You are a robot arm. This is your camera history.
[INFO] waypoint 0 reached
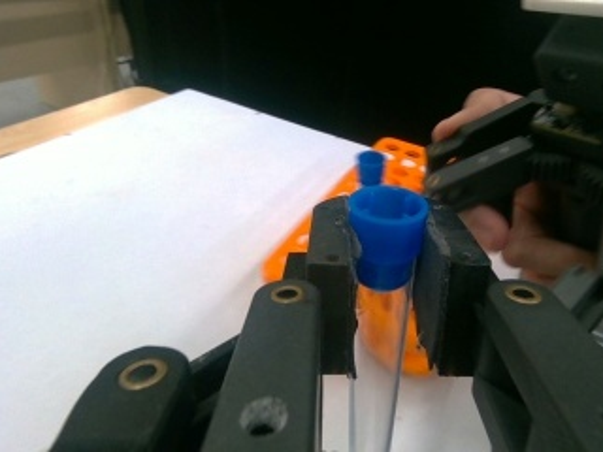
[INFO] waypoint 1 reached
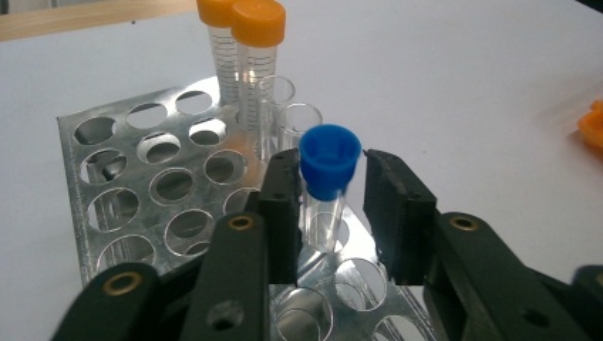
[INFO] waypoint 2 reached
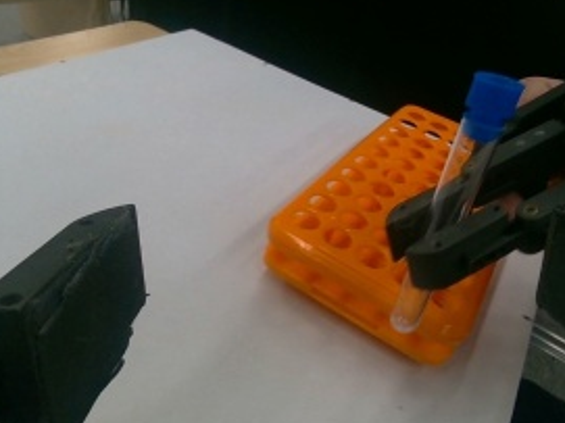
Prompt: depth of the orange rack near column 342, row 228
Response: 272 millimetres

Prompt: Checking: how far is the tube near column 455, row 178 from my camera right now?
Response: 160 millimetres

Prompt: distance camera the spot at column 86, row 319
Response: 75 millimetres

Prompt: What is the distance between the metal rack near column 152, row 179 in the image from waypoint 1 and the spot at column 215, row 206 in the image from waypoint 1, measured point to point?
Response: 30 millimetres

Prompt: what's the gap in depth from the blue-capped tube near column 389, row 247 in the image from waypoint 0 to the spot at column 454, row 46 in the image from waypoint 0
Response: 808 millimetres

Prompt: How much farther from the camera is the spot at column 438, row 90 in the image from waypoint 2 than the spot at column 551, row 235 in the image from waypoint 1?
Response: 801 millimetres

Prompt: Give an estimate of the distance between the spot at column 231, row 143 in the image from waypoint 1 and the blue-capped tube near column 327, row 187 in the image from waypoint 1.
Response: 64 millimetres

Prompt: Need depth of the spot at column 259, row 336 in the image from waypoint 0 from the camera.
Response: 62 millimetres

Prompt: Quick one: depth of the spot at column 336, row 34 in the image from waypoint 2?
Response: 1139 millimetres

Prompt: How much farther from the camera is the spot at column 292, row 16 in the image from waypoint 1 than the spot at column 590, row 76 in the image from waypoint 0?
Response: 237 millimetres

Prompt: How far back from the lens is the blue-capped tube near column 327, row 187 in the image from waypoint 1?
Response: 101 millimetres

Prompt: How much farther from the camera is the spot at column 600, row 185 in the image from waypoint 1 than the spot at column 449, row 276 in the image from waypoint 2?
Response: 83 millimetres

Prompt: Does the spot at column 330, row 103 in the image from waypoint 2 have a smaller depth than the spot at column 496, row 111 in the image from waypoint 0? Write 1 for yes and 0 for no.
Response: 0

